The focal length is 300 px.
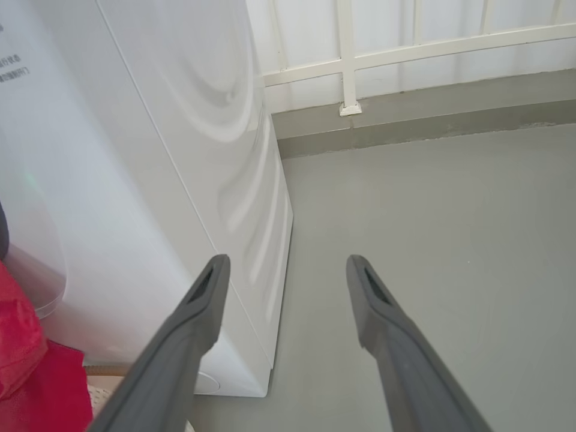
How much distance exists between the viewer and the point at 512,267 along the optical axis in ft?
1.78

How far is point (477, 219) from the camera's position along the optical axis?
2.137ft

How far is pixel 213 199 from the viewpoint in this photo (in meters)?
0.30

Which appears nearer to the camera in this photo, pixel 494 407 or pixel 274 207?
pixel 494 407

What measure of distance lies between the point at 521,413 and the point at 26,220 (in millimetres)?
599

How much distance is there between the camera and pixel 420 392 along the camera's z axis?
0.06m

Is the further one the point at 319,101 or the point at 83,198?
the point at 319,101

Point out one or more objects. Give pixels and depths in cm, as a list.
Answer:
- white railing (351,60): 90.4 cm
- machine (147,150): 20.6 cm
- raised grey kerb (435,120): 91.0 cm

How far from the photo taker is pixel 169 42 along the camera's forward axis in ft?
0.79

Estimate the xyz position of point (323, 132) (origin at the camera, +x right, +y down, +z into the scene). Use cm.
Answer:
(11.6, -26.8, 95.4)

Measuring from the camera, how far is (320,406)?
421mm

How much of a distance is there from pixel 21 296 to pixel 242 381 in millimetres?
265

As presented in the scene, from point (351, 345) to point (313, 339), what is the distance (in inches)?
2.49

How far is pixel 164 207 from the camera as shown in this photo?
0.22 meters

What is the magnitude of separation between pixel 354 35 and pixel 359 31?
1.9 centimetres

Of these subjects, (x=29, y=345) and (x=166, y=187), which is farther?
(x=29, y=345)

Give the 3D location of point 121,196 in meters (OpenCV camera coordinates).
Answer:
(-0.111, -0.013, 0.192)

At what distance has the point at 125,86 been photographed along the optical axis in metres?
0.19
